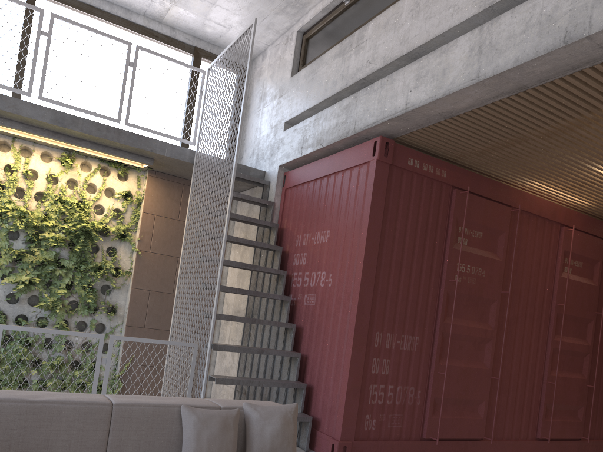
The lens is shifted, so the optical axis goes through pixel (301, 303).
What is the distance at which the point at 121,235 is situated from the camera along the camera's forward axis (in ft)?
22.4

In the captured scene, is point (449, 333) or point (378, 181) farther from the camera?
point (449, 333)

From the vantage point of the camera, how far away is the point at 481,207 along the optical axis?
18.3 ft

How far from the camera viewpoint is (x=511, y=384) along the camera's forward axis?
6009mm

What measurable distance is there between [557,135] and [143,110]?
5.12m

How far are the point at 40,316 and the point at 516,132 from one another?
570cm

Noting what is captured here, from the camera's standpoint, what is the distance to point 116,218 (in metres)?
6.99

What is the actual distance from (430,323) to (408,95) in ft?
7.31

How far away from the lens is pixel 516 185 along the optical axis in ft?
19.7

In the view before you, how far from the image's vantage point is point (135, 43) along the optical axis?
687 cm

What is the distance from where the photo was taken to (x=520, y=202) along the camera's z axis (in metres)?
5.93

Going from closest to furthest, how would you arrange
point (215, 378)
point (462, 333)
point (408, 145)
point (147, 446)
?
1. point (147, 446)
2. point (215, 378)
3. point (408, 145)
4. point (462, 333)

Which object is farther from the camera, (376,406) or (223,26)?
(223,26)

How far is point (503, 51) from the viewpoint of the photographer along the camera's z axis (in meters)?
3.58

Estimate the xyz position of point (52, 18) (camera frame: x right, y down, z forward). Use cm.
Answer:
(-263, -301, 545)

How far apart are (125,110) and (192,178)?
1.66 m

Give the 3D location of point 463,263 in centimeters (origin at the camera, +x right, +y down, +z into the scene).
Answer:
(171, -42, 547)

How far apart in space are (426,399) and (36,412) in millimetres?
3844

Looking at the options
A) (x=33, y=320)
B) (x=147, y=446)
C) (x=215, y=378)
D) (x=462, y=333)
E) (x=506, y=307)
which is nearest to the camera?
(x=147, y=446)

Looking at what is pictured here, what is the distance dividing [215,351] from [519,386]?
158 inches

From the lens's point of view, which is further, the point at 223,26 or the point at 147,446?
the point at 223,26

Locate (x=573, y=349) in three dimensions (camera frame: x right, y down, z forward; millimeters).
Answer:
(3441, 583, 6523)

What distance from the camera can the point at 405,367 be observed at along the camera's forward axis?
5.17 metres
